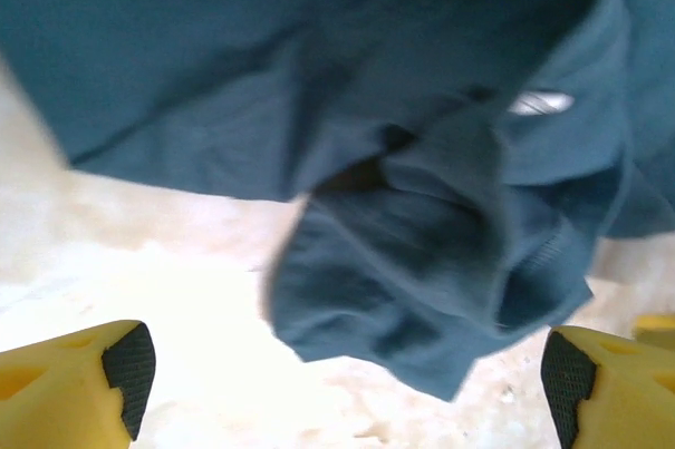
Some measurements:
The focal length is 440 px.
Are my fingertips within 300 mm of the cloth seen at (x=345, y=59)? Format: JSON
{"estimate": true}

